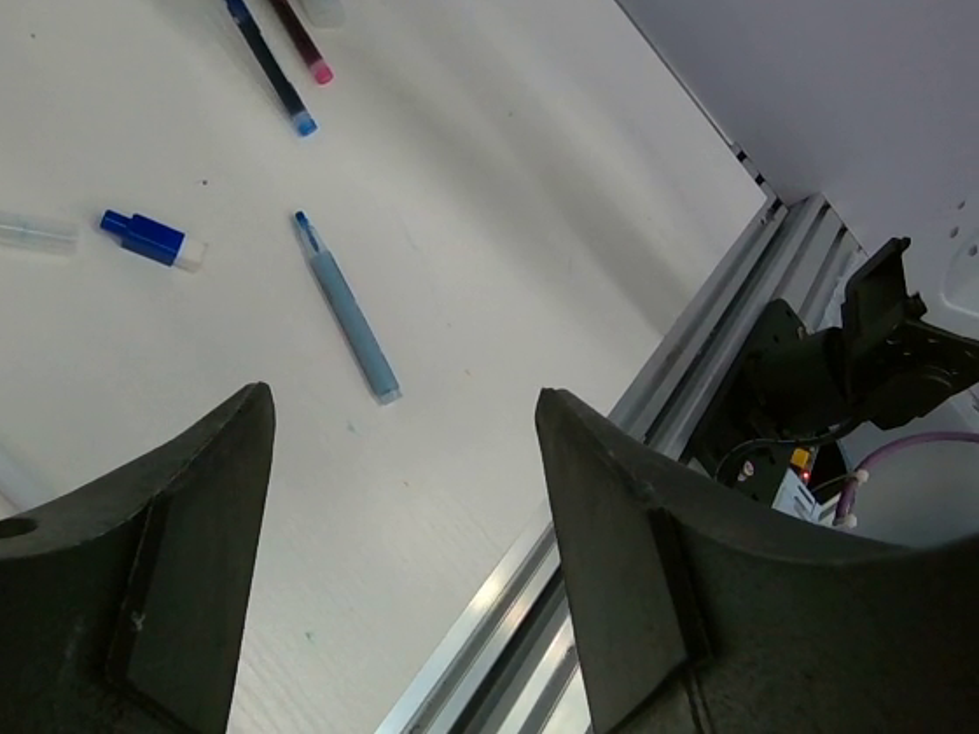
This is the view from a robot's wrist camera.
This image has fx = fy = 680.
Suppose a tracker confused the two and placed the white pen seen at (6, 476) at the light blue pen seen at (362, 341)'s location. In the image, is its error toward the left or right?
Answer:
Right
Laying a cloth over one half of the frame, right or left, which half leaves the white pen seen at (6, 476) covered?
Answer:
Left
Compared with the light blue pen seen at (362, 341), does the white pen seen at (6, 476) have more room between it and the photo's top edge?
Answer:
Yes
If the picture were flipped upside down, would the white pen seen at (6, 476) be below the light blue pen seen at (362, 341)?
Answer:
No
